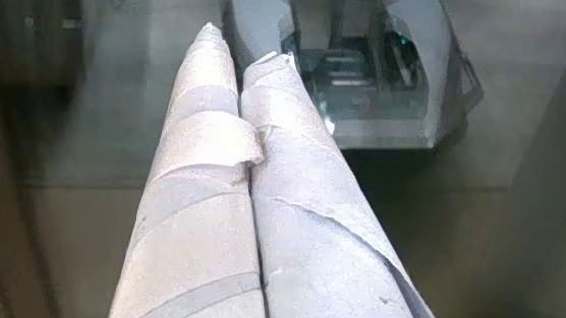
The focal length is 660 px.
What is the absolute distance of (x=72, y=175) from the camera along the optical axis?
76.9 cm

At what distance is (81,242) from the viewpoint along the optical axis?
0.88 meters

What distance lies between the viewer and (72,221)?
2.785 ft

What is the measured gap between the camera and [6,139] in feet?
2.33

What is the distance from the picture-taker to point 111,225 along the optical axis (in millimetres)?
855
